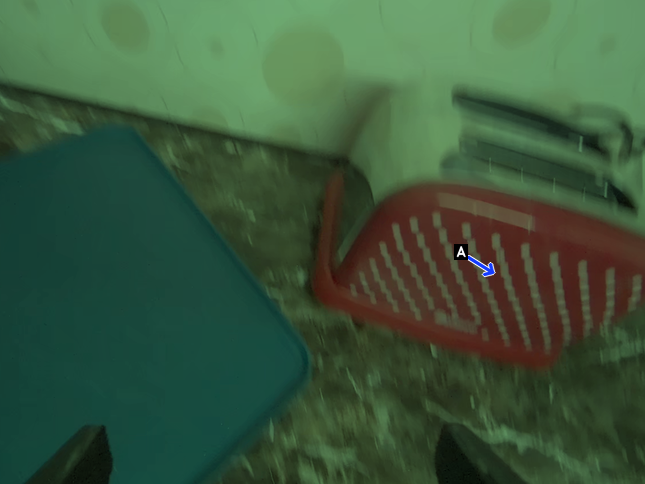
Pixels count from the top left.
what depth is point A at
329 mm.
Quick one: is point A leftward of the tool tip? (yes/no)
No.
